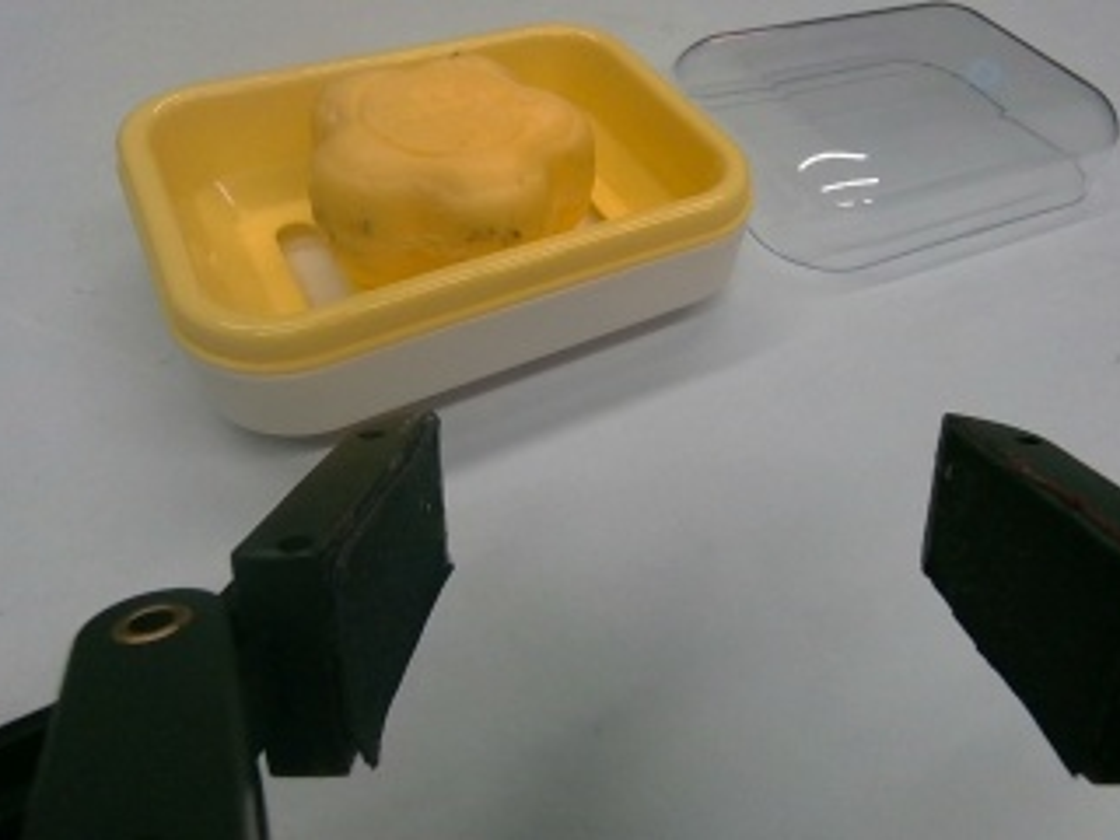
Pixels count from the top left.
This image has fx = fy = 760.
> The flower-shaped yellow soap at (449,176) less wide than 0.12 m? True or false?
True
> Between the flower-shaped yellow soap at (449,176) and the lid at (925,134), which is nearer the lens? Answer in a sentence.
The flower-shaped yellow soap is in front.
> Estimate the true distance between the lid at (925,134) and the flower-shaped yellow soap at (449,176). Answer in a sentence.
That's roughly 0.188 m.
